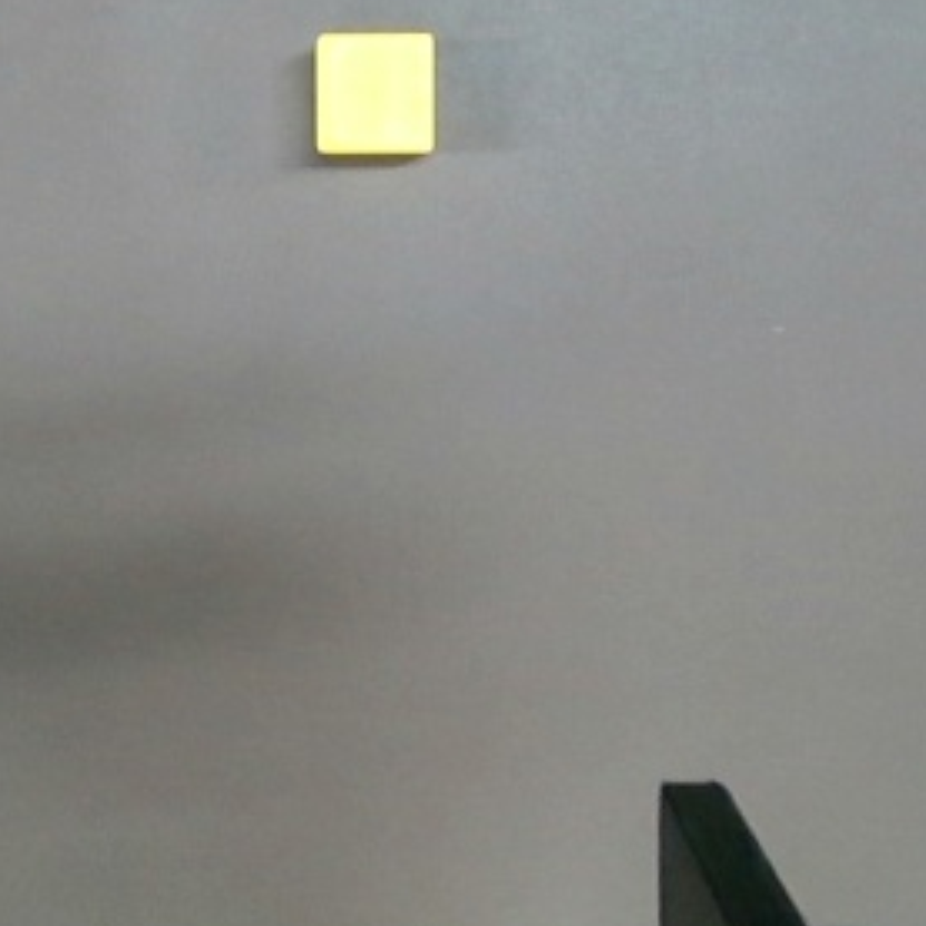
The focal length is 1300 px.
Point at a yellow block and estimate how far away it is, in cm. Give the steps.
Position in the image: (369, 81)
Endpoints: (374, 35), (374, 155)
Size in the image = 155 - 35 = 120 px
Physical size: about 5.1 cm
Depth = focal length * physical size / size in the image = 1300 * 5.1 / 120 = 55.2 cm
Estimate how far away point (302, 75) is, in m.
0.586
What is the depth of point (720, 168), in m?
0.588
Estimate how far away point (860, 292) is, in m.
0.594
